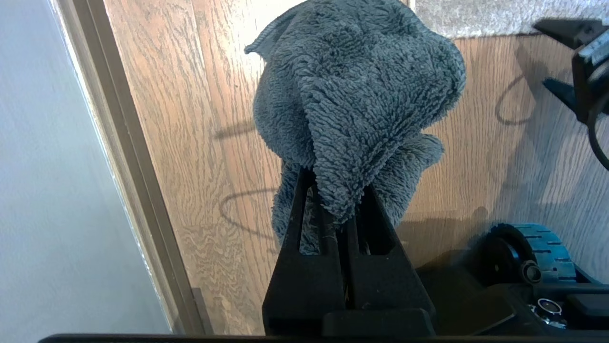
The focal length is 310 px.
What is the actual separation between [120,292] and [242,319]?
0.281m

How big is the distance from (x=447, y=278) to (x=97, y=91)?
1.993ft

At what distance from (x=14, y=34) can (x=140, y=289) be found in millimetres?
366

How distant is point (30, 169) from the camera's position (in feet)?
1.039

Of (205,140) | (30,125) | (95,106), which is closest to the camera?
(30,125)

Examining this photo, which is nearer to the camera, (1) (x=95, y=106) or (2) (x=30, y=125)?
(2) (x=30, y=125)

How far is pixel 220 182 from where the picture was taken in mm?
515

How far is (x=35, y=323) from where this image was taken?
320 mm

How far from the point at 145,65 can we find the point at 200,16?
107 millimetres

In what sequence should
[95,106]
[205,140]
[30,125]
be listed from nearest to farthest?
[30,125]
[95,106]
[205,140]

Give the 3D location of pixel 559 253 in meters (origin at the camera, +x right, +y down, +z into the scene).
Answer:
(0.357, 0.108, 0.429)

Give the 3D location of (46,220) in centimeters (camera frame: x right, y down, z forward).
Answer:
(-28.2, 4.8, 33.3)

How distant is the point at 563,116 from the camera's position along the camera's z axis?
460mm

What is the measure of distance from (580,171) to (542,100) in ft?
0.481

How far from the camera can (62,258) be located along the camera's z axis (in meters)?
0.351

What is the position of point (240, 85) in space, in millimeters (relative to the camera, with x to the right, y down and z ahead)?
(-95, -132, 451)

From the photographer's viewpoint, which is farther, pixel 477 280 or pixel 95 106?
pixel 477 280

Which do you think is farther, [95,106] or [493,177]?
[493,177]

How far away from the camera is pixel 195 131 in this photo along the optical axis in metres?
0.479

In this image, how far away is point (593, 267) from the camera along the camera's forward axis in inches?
22.36

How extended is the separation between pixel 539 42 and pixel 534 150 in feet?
0.531

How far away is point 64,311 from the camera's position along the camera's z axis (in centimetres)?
35.2

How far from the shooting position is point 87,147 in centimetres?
38.7
